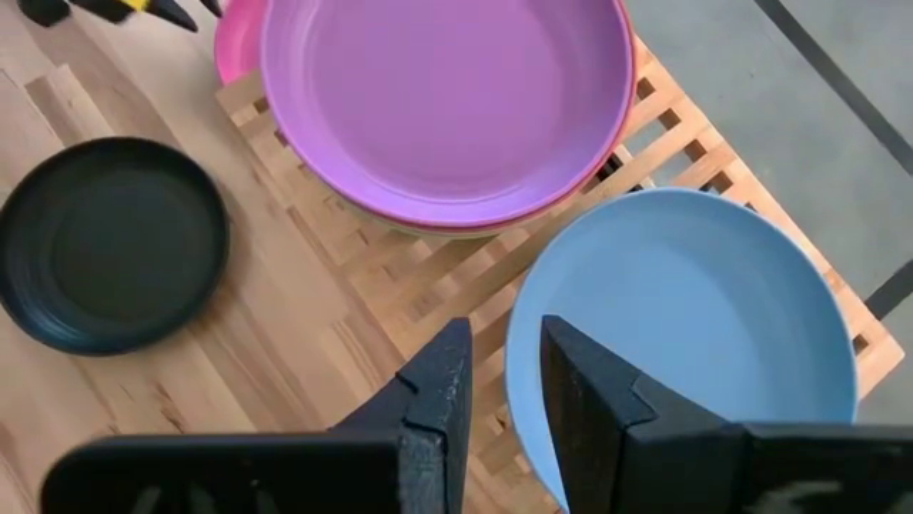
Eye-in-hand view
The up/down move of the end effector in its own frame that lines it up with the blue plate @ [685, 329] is 3.1 in down.
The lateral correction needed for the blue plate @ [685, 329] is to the right.
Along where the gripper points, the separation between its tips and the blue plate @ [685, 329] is 5.7 in.
